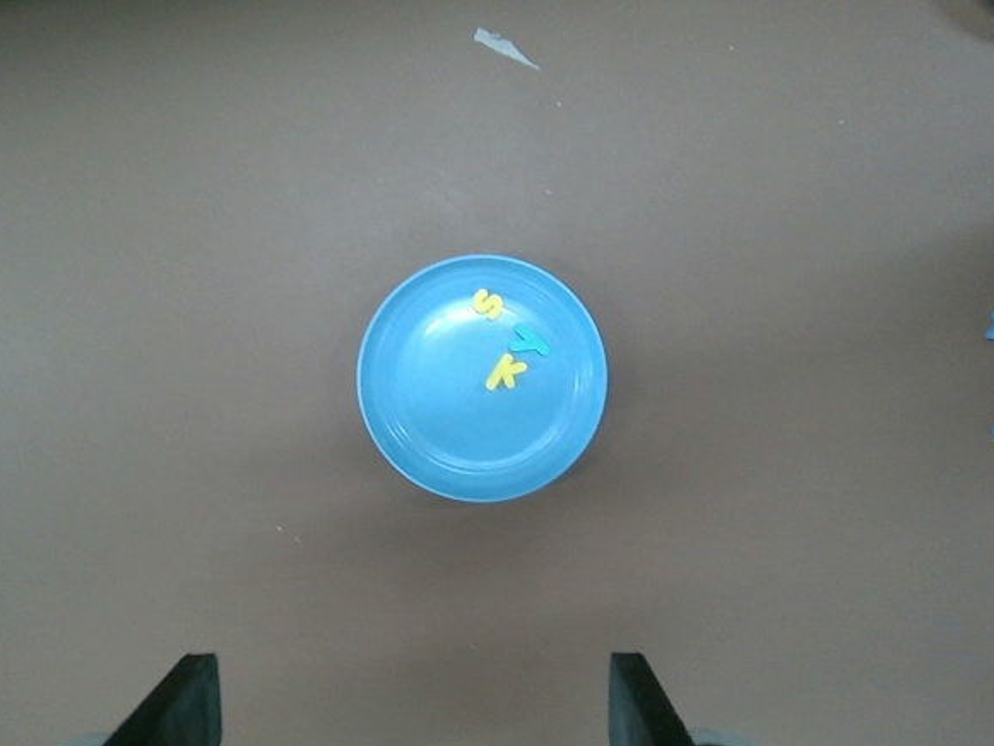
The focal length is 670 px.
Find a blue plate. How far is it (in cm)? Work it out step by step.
Pixel: (481, 358)
Edge pixels: (358, 378), (606, 378)
Size in the image = 606 - 358 = 248 px
Real size ≈ 19.7 cm
Depth = focal length · real size / size in the image = 670 · 19.7 / 248 = 53.2 cm
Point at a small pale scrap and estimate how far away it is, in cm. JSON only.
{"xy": [485, 38], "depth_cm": 49.8}
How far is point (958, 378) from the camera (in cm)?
54.3
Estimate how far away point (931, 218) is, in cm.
52.0
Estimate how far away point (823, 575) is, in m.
0.574
